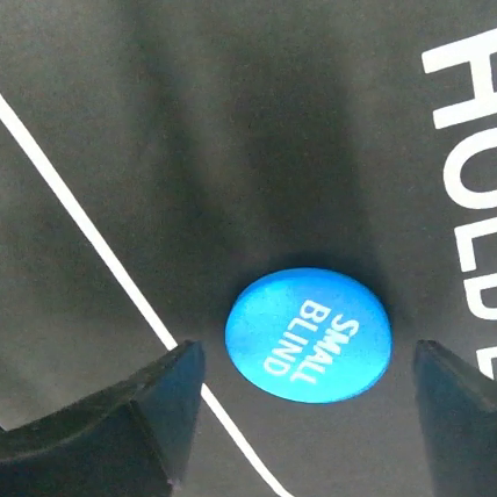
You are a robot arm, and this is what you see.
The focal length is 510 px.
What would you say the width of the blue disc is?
50mm
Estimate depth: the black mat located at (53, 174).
125mm
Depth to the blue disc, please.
149mm
